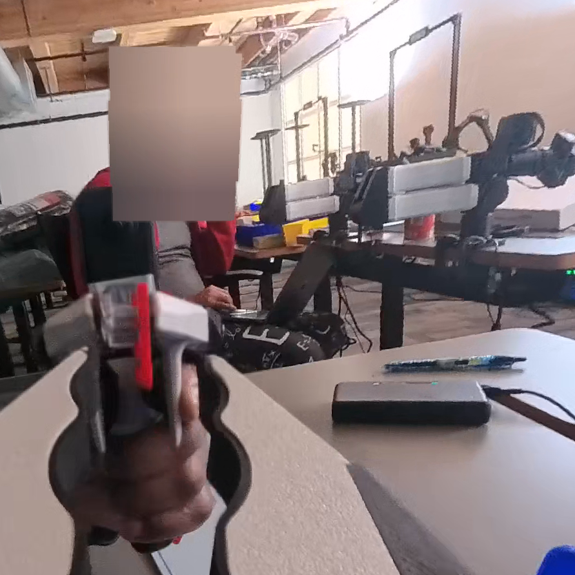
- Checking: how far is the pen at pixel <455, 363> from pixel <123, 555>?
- Approximately 44.0 cm.
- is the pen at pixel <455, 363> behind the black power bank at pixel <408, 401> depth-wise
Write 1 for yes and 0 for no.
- 1
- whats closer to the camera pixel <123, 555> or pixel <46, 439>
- Pixel <46, 439>.
